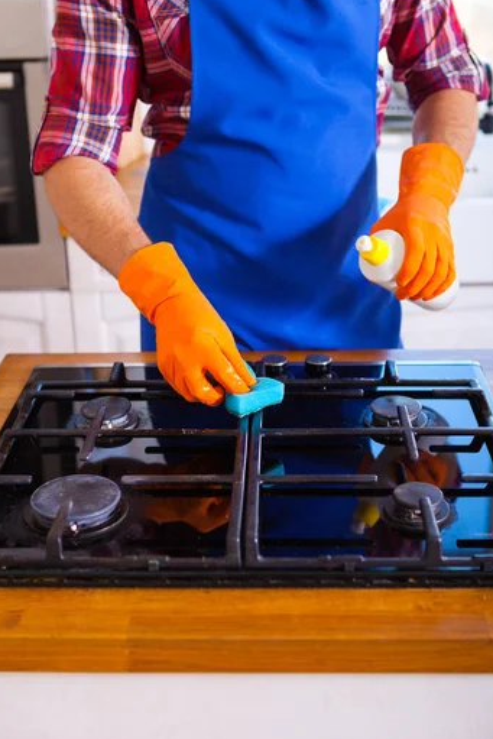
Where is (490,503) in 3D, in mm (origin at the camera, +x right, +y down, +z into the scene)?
(201, 111, 799)

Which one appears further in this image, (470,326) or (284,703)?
(470,326)

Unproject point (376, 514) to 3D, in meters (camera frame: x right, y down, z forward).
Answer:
(0.10, 0.12, 0.78)

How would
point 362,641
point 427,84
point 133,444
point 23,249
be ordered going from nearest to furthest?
point 362,641
point 133,444
point 427,84
point 23,249

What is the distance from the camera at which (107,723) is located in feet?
2.39

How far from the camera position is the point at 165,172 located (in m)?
1.27

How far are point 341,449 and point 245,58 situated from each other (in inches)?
20.8

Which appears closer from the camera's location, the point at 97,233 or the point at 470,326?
the point at 97,233

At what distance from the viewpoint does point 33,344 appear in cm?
208

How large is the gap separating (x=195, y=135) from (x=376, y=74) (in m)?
0.25

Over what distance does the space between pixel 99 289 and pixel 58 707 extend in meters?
1.37

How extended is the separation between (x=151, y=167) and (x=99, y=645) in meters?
0.79

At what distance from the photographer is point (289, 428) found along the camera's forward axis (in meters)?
0.91

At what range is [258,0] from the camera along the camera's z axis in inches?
45.0

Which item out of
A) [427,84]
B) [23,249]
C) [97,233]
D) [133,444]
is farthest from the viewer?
[23,249]

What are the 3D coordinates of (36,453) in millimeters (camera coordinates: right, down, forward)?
(-196, 79, 904)

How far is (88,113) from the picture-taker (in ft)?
3.75

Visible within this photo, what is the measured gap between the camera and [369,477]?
0.81m

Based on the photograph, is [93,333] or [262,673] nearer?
[262,673]

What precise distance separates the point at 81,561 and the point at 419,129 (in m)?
0.88

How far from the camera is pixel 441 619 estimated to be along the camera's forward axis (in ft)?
2.23

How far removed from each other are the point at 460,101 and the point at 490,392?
499 mm

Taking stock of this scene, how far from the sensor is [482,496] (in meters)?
0.81
